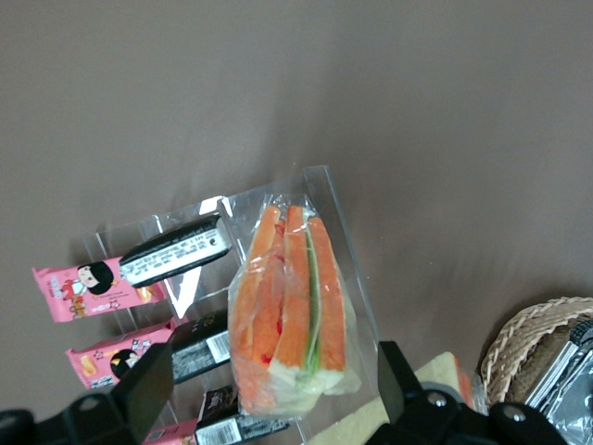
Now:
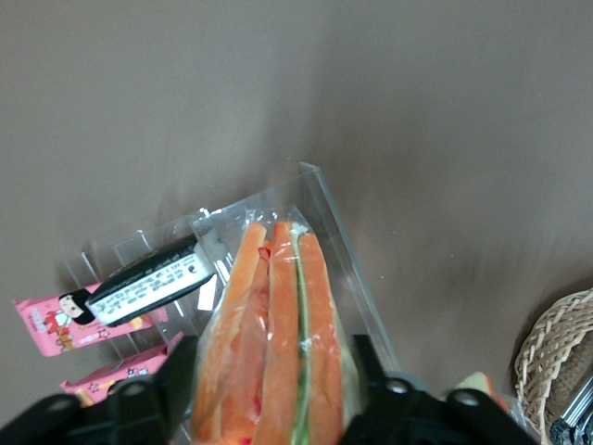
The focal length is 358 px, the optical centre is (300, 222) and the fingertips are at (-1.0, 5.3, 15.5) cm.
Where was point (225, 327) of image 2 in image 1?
[252, 275]
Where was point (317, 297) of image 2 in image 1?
[324, 261]
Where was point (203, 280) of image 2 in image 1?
[221, 252]
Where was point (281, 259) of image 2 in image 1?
[294, 233]
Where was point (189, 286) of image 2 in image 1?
[209, 257]
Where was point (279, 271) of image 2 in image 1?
[293, 241]
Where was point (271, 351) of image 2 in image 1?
[290, 290]
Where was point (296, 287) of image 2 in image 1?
[306, 253]
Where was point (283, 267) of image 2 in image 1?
[296, 239]
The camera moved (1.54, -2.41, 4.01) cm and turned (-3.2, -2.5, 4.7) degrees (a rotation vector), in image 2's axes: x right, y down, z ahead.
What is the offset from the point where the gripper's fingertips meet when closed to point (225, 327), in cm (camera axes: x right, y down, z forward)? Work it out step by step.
Same point in image 1: (252, 275)
Lens distortion: small
Corrected for the turn = (252, 275) rotated by (3.2, 2.5, -4.7) degrees = (272, 258)
Disparity in y = 258 - 327 = -69 px
Pixels from centre = 258 - 222 = 36 px
Depth = (focal length * move down - pixels from centre * move ahead) / disparity = (358 * (-2.41) - 36 * 4.01) / (-69) = (-862.78 - 144.36) / (-69) = -1007.14 / (-69) = 14.6 cm
Right of the camera = (x - centre x) * depth / focal length = (225 - 300) * 14.6 / 358 = -3.1 cm
Down from the camera = (y - centre y) * depth / focal length = (327 - 222) * 14.6 / 358 = 4.3 cm
Offset = (right, down, depth) - fingertips = (-3.1, 4.3, 14.6) - (-1.0, 5.3, 15.5) = (-2.1, -1.0, -0.9) cm
Would the fingertips close on that exact spot? maybe
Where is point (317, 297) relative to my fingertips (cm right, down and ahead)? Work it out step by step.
Same point in image 1: (324, 261)
Lens distortion: small
Corrected for the turn = (324, 261) rotated by (3.2, 2.5, -4.7) degrees = (342, 238)
Disparity in y = 238 - 297 = -59 px
Pixels from centre = 238 - 222 = 16 px
Depth = (focal length * move down - pixels from centre * move ahead) / disparity = (358 * (-2.41) - 16 * 4.01) / (-59) = (-862.78 - 64.16) / (-59) = -926.94 / (-59) = 15.7 cm
Right of the camera = (x - centre x) * depth / focal length = (317 - 300) * 15.7 / 358 = 0.7 cm
Down from the camera = (y - centre y) * depth / focal length = (297 - 222) * 15.7 / 358 = 3.3 cm
Offset = (right, down, depth) - fingertips = (0.7, 3.3, 15.7) - (-1.0, 5.3, 15.5) = (1.7, -2.0, 0.2) cm
Would the fingertips close on that exact spot? no
